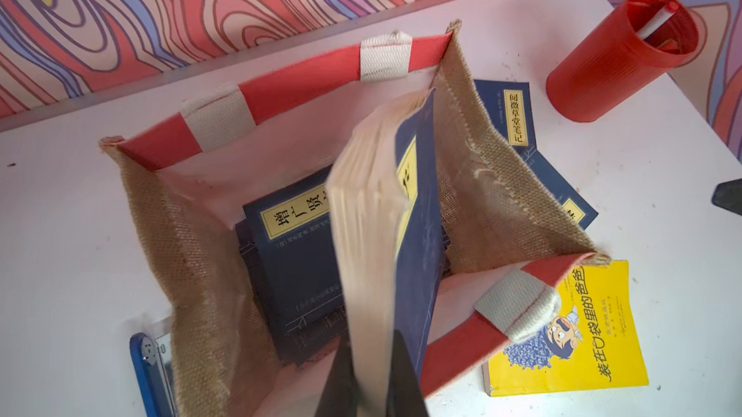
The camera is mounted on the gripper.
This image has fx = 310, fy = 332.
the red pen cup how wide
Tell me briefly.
10.2 cm wide.

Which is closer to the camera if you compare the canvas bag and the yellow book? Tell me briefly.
It's the canvas bag.

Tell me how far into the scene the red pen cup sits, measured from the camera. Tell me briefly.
It's roughly 42.4 cm from the lens.

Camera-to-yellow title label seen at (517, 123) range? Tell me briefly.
Roughly 50.2 cm.

